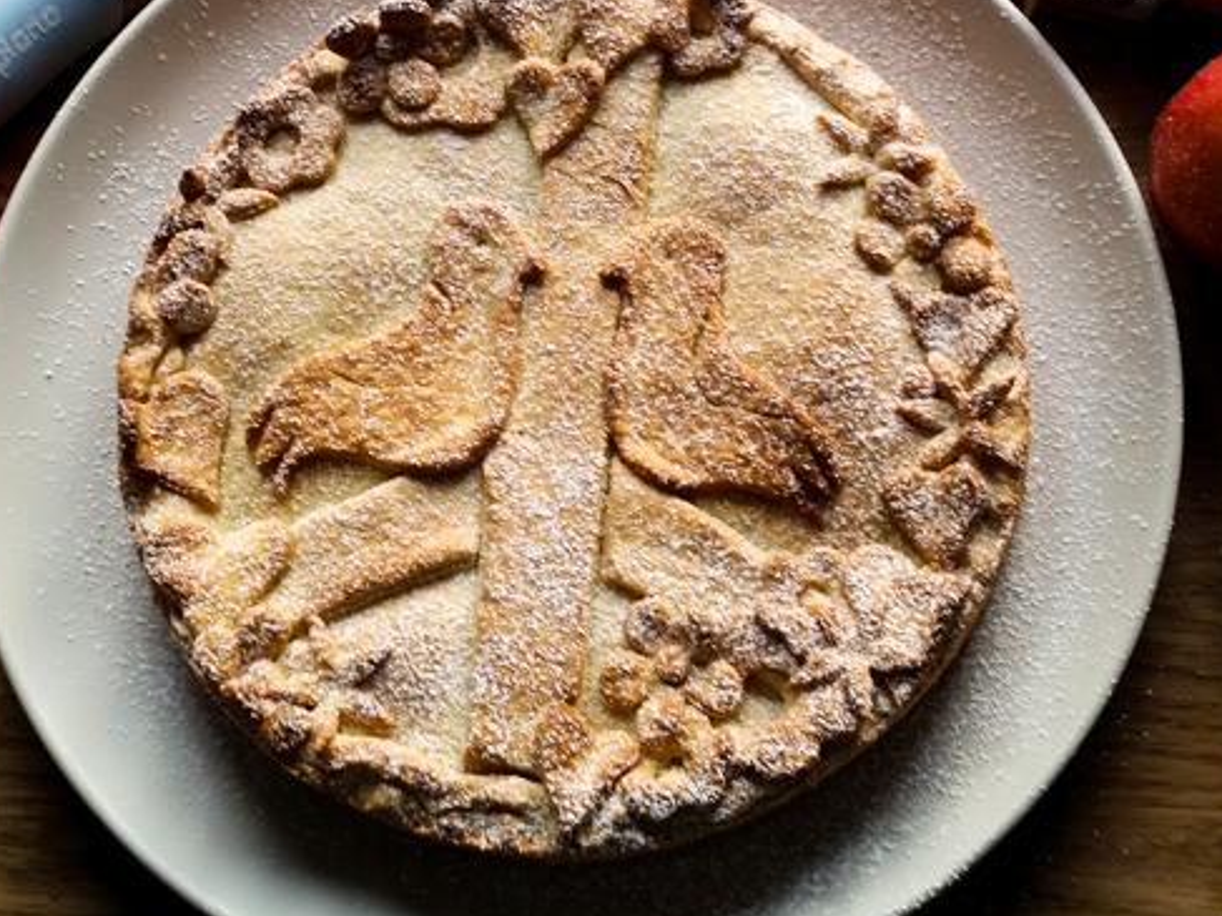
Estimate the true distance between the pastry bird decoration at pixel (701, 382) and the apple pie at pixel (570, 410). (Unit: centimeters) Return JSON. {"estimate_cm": 3.7}
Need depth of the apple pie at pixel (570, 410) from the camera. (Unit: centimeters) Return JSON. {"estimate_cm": 62.6}
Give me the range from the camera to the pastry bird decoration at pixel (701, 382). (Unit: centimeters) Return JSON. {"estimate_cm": 62.0}
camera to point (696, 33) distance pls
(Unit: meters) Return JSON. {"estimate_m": 0.655}
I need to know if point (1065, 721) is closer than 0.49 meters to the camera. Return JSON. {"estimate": false}
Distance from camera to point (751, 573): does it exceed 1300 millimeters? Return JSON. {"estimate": false}
